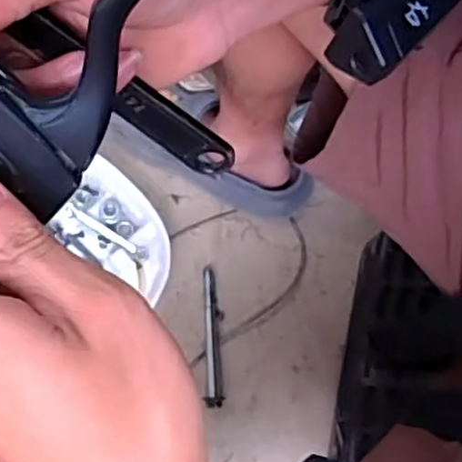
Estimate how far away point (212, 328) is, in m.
0.707
